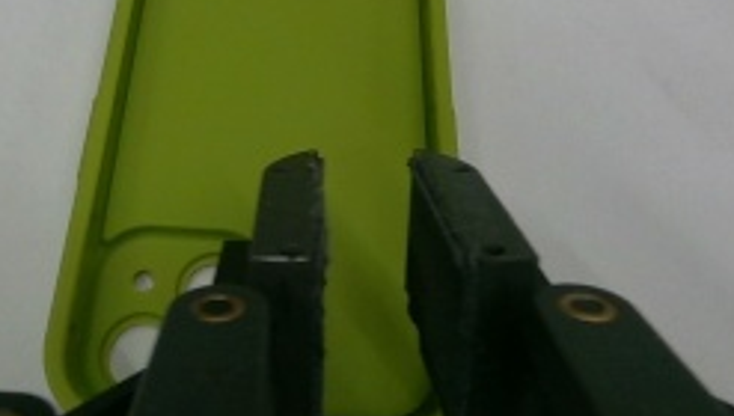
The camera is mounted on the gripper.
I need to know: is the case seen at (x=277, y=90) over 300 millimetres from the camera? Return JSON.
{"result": false}
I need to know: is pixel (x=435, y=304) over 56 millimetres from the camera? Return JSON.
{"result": true}
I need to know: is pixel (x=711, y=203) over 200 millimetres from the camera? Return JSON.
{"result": false}
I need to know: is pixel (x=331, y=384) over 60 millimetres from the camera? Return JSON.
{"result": true}
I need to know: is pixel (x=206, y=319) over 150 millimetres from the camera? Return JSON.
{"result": false}
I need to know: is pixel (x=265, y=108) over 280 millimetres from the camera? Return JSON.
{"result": false}
